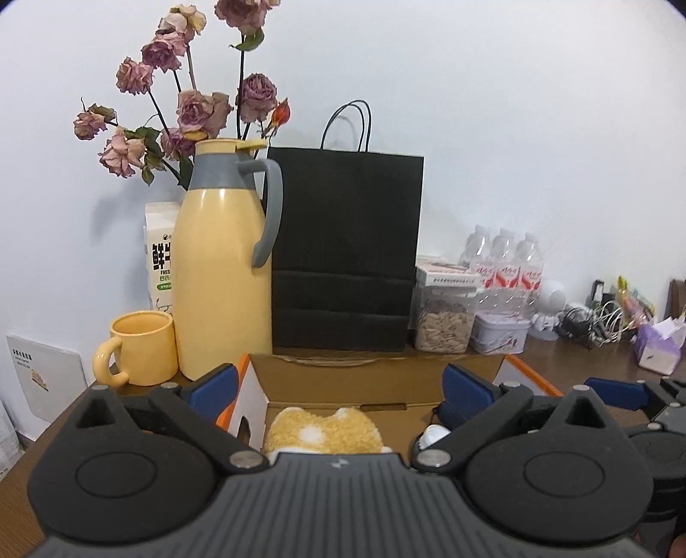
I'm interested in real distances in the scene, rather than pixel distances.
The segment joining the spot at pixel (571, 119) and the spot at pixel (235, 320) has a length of 84.7cm.
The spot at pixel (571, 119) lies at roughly 55.5cm from the camera.
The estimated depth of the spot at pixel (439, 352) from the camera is 53.8cm.
